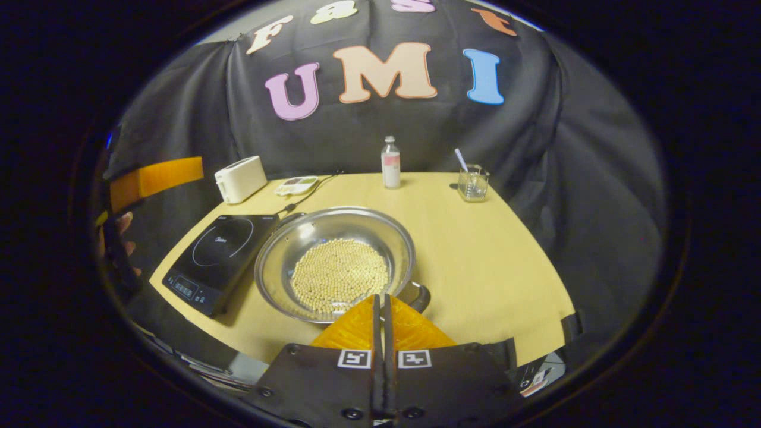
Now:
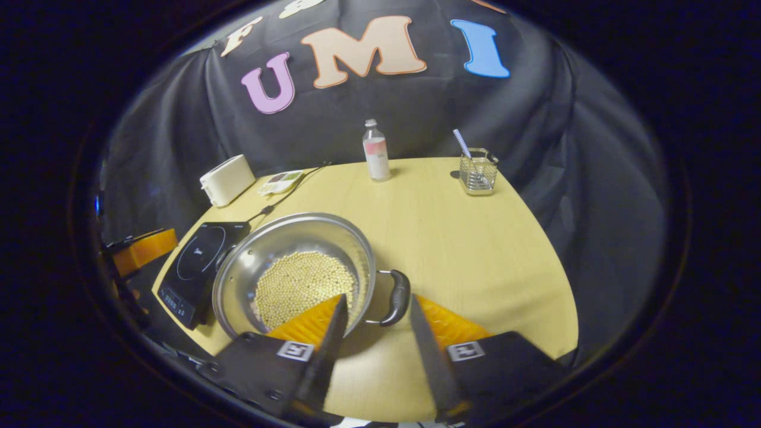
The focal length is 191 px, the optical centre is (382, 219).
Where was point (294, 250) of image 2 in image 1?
[333, 237]
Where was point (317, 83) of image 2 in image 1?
[343, 98]
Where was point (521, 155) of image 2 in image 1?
[508, 170]
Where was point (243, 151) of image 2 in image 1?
[257, 154]
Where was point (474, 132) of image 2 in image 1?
[470, 152]
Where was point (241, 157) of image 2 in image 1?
[257, 158]
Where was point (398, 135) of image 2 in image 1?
[407, 151]
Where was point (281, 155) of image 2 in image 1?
[293, 161]
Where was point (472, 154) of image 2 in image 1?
[469, 170]
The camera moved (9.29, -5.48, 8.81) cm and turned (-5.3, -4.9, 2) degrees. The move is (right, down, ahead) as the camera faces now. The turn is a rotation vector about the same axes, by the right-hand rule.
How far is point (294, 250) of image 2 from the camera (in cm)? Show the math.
Same point in image 1: (333, 237)
Lens distortion: too large to triangulate
Depth ~ 34.0 cm
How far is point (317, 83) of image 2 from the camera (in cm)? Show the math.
Same point in image 1: (343, 98)
Lens distortion: too large to triangulate
Depth ~ 47.6 cm
